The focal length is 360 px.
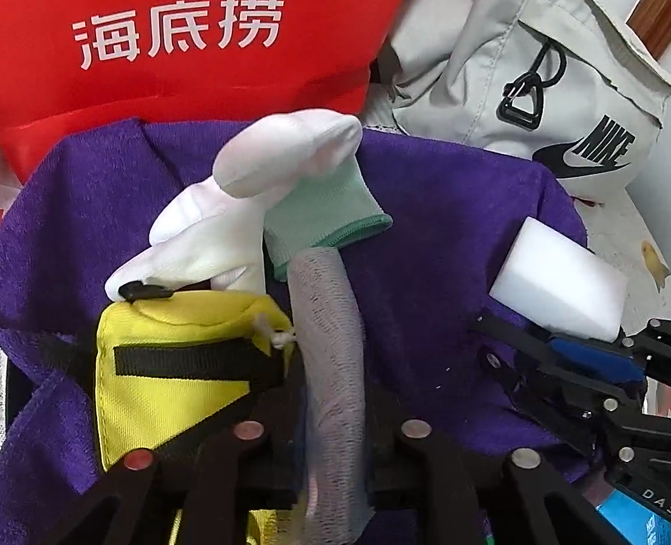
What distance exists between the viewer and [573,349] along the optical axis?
6.25 inches

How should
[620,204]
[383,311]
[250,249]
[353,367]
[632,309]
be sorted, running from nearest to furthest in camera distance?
1. [353,367]
2. [250,249]
3. [383,311]
4. [632,309]
5. [620,204]

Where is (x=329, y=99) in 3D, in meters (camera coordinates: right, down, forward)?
(-0.003, -0.101, 0.193)

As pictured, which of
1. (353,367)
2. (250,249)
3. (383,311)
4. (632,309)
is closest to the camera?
(353,367)

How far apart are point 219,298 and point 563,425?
178 millimetres

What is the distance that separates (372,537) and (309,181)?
156 mm

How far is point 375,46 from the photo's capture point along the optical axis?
0.17m

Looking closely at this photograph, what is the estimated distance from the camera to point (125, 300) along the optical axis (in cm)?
11.2

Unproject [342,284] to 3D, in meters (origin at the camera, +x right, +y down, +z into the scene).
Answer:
(0.002, 0.004, 0.118)

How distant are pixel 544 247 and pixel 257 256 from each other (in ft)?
0.52

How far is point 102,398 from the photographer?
0.10m

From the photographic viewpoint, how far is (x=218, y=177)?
105 millimetres

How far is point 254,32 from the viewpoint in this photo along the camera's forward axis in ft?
0.45

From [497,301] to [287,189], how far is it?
137mm

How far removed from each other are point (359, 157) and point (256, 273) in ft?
0.32

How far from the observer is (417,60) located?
0.638 ft

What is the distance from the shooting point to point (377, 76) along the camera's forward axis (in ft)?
0.78

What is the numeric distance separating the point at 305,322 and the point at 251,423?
39 mm

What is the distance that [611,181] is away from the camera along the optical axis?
0.882 feet

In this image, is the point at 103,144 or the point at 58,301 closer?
the point at 58,301

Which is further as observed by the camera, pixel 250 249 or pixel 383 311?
pixel 383 311

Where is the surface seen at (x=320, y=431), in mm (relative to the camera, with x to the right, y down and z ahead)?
(-4, 42, 89)

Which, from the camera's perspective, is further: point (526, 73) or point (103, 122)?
point (526, 73)
